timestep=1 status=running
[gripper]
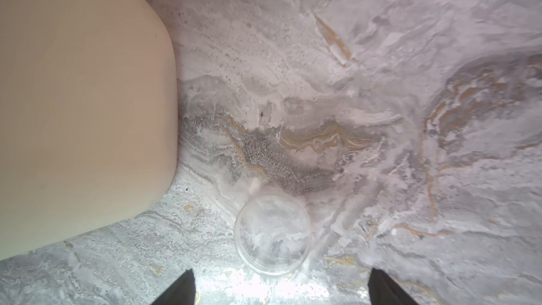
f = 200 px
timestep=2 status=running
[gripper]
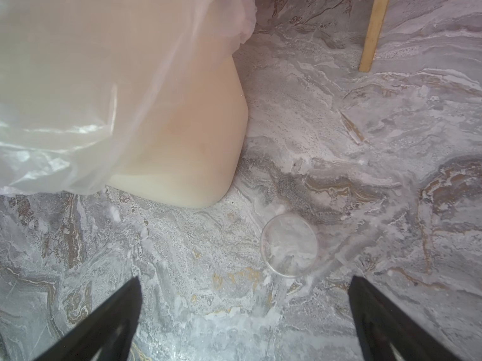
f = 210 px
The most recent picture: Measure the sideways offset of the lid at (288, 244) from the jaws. 2.0 inches right
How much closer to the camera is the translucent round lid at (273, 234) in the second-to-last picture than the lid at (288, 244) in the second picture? 2.7 inches
